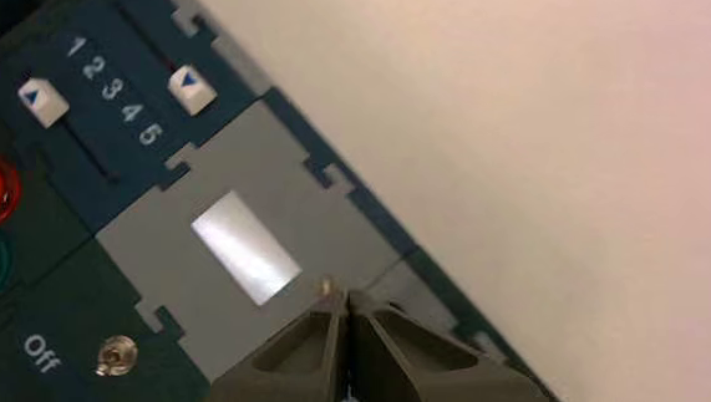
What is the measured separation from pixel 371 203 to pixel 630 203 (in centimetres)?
18.1

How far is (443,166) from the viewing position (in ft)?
1.079

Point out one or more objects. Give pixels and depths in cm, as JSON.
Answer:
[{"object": "blue arrow", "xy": [31, 96], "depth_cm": 22.7}]

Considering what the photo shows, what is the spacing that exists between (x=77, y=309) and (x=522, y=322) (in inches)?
9.31

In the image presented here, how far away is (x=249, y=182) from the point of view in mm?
237

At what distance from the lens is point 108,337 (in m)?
0.221

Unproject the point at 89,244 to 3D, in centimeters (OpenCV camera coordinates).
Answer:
(-12.0, 2.0, 22.8)

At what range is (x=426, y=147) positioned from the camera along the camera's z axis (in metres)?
0.331

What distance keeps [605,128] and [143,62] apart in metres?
0.269

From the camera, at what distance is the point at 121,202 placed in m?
0.233

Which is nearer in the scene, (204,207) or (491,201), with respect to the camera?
(204,207)

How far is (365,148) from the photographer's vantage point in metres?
0.330

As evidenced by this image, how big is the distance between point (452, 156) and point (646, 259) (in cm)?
12.7

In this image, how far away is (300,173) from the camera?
23.9 cm

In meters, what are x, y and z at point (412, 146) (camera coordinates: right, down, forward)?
(0.034, -0.033, 0.331)

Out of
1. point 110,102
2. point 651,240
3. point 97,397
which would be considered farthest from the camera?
point 651,240

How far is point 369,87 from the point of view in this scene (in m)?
0.338

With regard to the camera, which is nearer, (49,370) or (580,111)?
(49,370)
